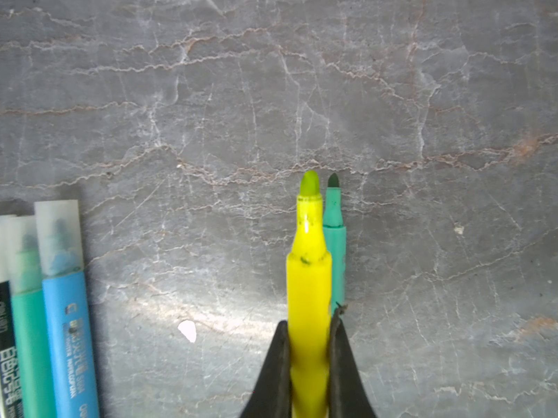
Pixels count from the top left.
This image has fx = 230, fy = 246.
Query: Work out how far pixel x=31, y=17 is from the camera's viewpoint.
A: 25.4 centimetres
B: 3.9 centimetres
C: 13.6 centimetres
D: 7.3 centimetres
Result: C
Query: How far away does pixel x=318, y=162 sit from the point where this was shot?
A: 27.1 centimetres
B: 12.9 centimetres
Result: B
Query: What's the distance to pixel x=483, y=204 from the camera position?
A: 8.6 centimetres
B: 12.3 centimetres
C: 17.6 centimetres
Result: B
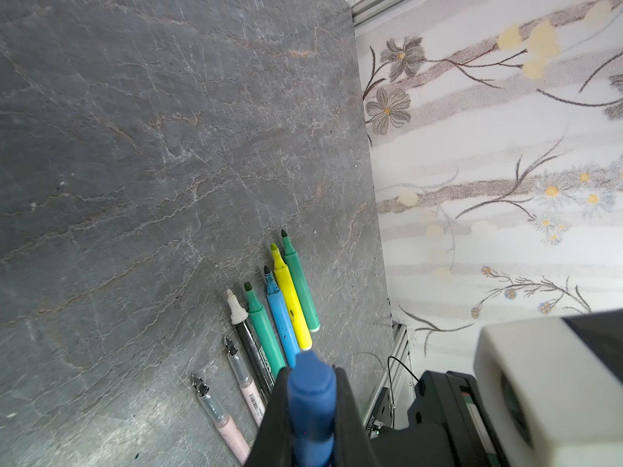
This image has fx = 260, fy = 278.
Query: Work out how far pixel x=231, y=162 is from the camera's viewpoint.
A: 23.5 centimetres
B: 11.5 centimetres
C: 5.7 centimetres
D: 2.8 centimetres
Result: A
Query: How far away does pixel x=590, y=195 sit from the point where this was shot?
A: 47.5 centimetres
B: 28.1 centimetres
C: 9.8 centimetres
D: 16.6 centimetres
Result: A
Query: What's the distance to pixel x=355, y=374 from the camera position?
A: 42.6 centimetres
B: 67.8 centimetres
Result: A
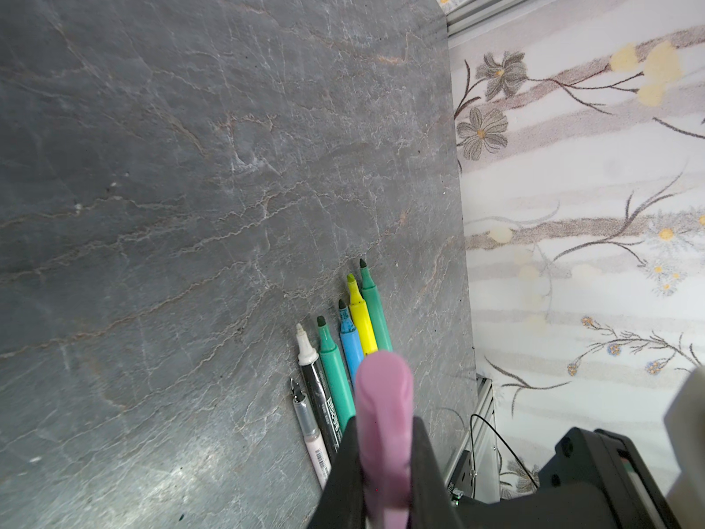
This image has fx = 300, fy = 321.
Query: Work out how far pixel x=181, y=270 is from the camera's viewpoint.
A: 16.3 centimetres
B: 33.1 centimetres
Result: A
Query: How far away does pixel x=235, y=338 sit from the point where this was shot?
A: 28.0 centimetres
B: 18.4 centimetres
C: 42.8 centimetres
D: 65.2 centimetres
Result: B
Query: What's the distance to pixel x=520, y=74 from the camera position?
A: 53.7 centimetres
B: 27.0 centimetres
Result: A
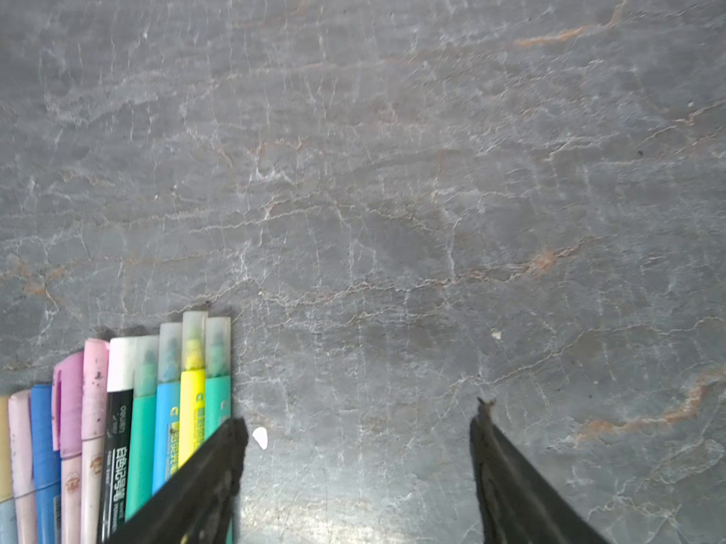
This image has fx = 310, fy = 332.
Query: Work out how far pixel x=535, y=298 is from the camera's viewpoint.
A: 20.9 centimetres
B: 10.1 centimetres
Result: A
Query: How far away does pixel x=535, y=442 sit from the point where this was shot?
A: 39.2 centimetres
B: 9.6 centimetres
C: 4.7 centimetres
D: 19.4 centimetres
Result: D
Query: What's the distance to pixel x=185, y=110 from the camera position?
A: 34.7 centimetres
B: 24.2 centimetres
Result: B
